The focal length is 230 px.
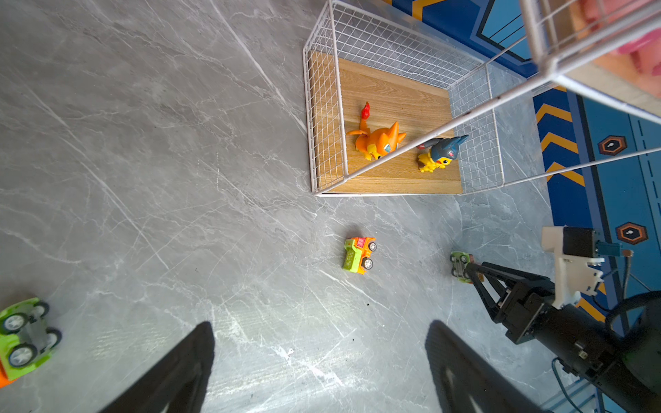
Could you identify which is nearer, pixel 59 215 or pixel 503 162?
pixel 59 215

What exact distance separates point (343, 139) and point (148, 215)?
20.5 cm

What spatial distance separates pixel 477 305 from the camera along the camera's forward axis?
420mm

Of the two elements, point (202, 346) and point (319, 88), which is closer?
point (202, 346)

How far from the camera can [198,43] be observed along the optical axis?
27.0cm

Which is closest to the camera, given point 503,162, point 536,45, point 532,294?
point 536,45

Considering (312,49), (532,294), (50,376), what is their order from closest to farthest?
(50,376), (532,294), (312,49)

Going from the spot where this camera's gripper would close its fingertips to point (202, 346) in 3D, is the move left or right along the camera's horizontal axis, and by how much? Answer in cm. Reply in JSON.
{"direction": "left", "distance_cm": 4.3}

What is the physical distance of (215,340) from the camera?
237 millimetres

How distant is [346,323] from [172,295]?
0.203 meters

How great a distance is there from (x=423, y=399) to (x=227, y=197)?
38.5 centimetres

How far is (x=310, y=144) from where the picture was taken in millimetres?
311

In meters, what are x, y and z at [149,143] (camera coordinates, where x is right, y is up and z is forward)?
(-0.175, 0.056, 0.236)

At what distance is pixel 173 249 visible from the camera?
232mm

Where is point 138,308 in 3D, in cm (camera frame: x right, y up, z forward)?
(-17.0, -9.2, 21.4)

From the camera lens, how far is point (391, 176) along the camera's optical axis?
1.165ft

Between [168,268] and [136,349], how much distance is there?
2.70 inches

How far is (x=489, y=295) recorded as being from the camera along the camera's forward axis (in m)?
0.330

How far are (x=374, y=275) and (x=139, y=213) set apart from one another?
288mm

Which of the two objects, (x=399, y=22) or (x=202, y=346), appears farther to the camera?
(x=399, y=22)

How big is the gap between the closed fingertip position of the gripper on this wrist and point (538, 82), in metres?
0.134

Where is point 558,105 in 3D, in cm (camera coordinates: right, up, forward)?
(66.2, 25.4, 64.7)

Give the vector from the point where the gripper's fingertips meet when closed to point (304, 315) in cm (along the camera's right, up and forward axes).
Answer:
(-2.1, -7.6, 18.6)

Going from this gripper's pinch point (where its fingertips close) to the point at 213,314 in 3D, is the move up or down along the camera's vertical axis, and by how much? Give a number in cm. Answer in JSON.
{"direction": "down", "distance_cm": 5.7}

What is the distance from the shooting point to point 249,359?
0.248 metres

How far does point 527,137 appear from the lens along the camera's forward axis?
59.5 cm

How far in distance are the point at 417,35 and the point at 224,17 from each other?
287 mm
